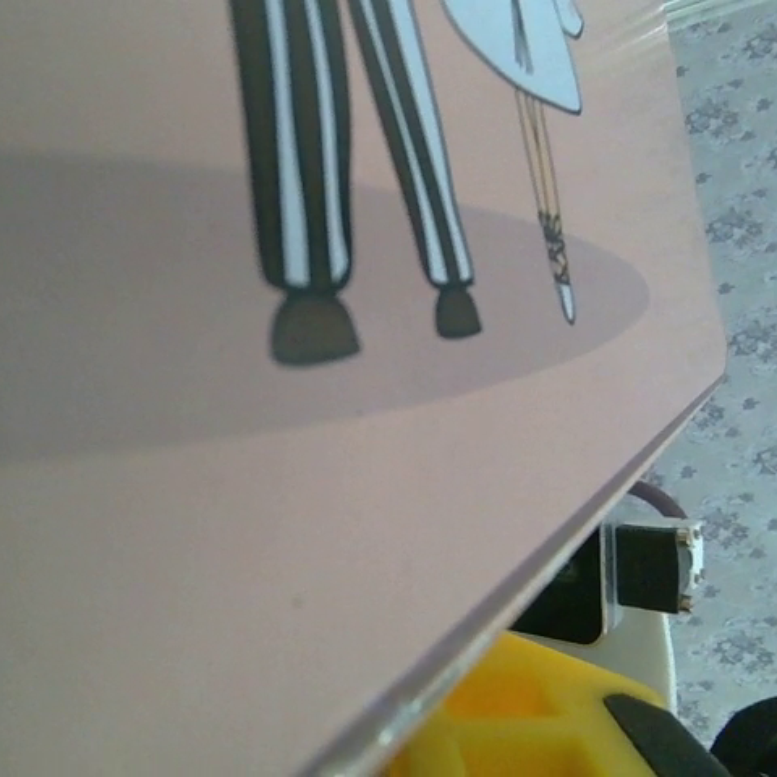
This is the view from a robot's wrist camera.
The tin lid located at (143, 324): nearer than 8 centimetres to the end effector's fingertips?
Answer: yes
